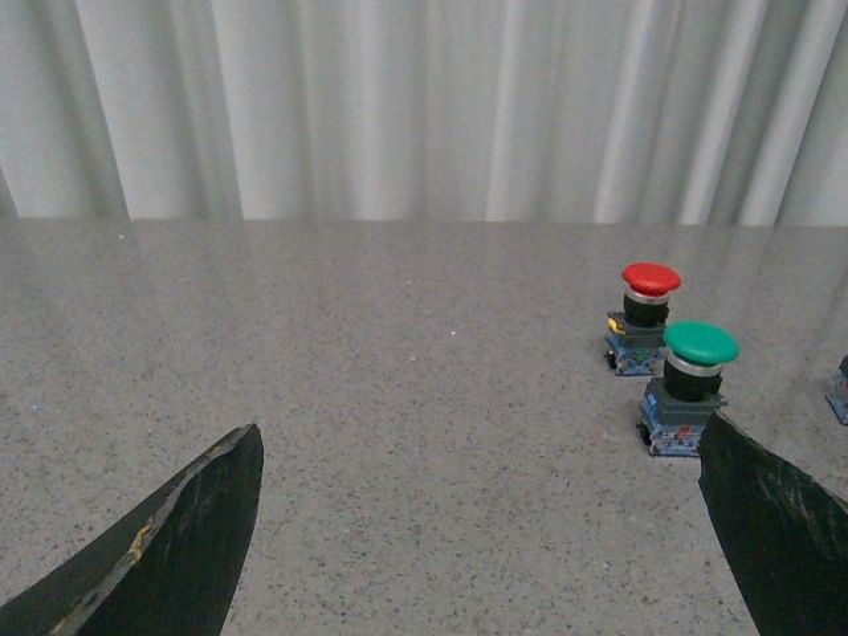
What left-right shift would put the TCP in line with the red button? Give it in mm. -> Right by 141 mm
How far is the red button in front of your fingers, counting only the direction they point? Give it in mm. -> Around 241 mm
